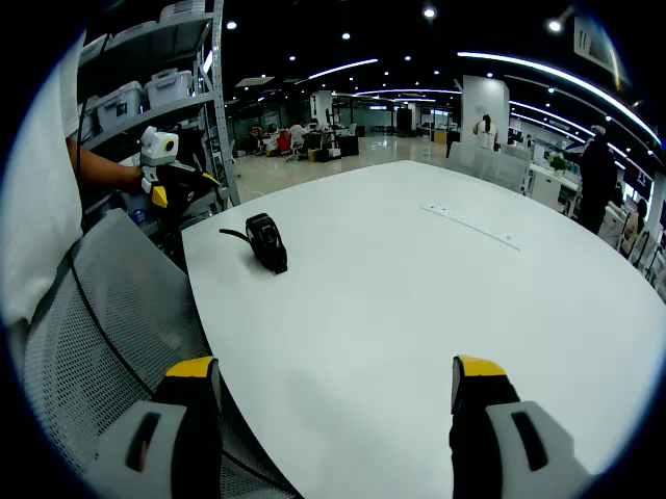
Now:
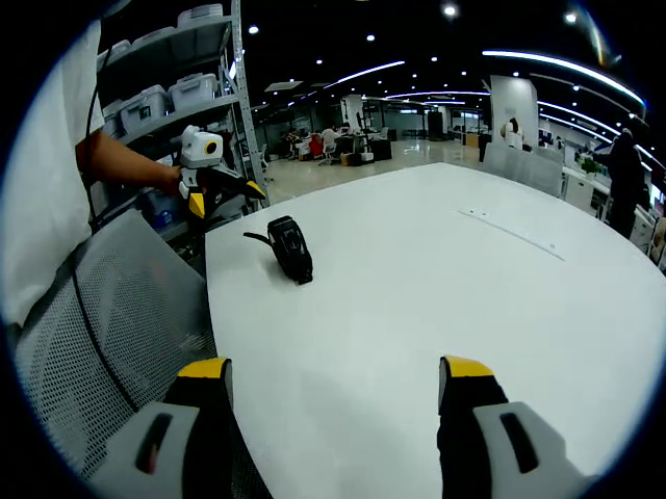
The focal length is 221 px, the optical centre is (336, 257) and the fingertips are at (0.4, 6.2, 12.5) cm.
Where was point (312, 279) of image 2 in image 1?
[288, 270]
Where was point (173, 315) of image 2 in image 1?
[161, 309]
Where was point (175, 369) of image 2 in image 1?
[166, 363]
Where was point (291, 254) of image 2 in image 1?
[268, 247]
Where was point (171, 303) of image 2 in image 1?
[158, 297]
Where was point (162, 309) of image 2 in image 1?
[151, 303]
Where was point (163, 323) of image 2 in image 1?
[152, 317]
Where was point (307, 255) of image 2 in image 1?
[282, 248]
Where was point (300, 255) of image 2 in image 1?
[276, 248]
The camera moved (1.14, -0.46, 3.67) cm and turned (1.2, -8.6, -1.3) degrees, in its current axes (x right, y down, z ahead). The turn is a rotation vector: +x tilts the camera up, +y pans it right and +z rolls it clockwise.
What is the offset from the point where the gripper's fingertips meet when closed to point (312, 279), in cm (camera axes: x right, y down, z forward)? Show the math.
In image 1: (288, 270)
Lens distortion: too large to triangulate
Estimated depth ≈ 33.5 cm
Right of the camera = (x - centre x) · depth / focal length = (312 - 336) · 33.5 / 221 = -3.6 cm
Down from the camera = (y - centre y) · depth / focal length = (279 - 257) · 33.5 / 221 = 3.3 cm
From the fingertips = (right, down, depth) - fingertips = (-3.6, 3.3, 33.5) - (0.4, 6.2, 12.5) = (-4.0, -2.9, 21.0) cm
Would the fingertips close on that exact spot? no
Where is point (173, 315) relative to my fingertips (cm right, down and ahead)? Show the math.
In image 1: (161, 309)
Lens distortion: too large to triangulate
Estimated depth ≈ 23.5 cm
Right of the camera ≈ -22.5 cm
Down from the camera ≈ 8.1 cm
From the fingertips = (right, down, depth) - fingertips = (-22.5, 8.1, 23.5) - (0.4, 6.2, 12.5) = (-22.9, 1.9, 11.0) cm
Would the fingertips close on that exact spot? no
